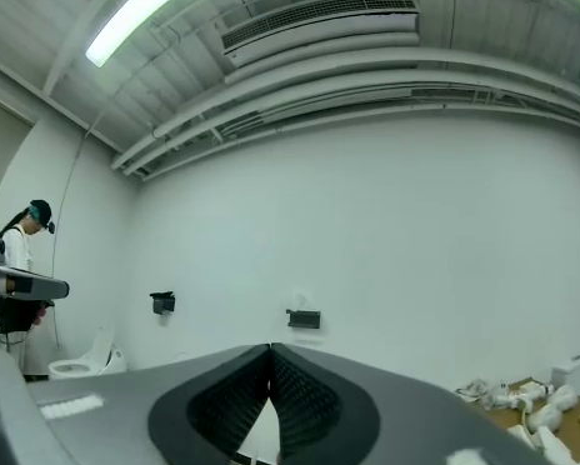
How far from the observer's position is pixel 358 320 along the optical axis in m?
1.00

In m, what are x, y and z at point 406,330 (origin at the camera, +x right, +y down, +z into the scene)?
(0.675, 0.535, 0.901)

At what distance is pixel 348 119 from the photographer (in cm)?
156.3

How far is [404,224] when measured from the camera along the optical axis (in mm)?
1117

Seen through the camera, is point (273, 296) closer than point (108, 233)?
Yes

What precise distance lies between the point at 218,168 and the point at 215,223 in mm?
652

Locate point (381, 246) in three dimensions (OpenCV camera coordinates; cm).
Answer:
(56.7, 8.0, 111.4)

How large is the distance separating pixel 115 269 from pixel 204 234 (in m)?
1.49

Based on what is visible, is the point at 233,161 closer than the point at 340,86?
No

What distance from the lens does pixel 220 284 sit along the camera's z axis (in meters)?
1.35

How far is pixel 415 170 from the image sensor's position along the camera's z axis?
1.22 meters

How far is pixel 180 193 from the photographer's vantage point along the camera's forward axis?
192.1cm

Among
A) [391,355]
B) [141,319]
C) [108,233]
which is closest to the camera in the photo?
[391,355]

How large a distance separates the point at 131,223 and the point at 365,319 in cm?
292.4

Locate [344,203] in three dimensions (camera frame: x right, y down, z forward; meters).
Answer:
(0.374, -0.205, 1.290)

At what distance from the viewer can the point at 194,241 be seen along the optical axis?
159.1 cm

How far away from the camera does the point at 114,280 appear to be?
172.9 cm

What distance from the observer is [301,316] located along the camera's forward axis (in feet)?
3.48

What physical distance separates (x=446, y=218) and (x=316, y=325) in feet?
3.50

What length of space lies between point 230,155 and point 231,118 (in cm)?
39.5

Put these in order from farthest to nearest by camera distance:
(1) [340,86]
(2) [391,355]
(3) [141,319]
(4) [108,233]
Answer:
(4) [108,233] → (3) [141,319] → (1) [340,86] → (2) [391,355]

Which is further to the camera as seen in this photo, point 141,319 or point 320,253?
point 141,319

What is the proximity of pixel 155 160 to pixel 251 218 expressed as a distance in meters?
1.98
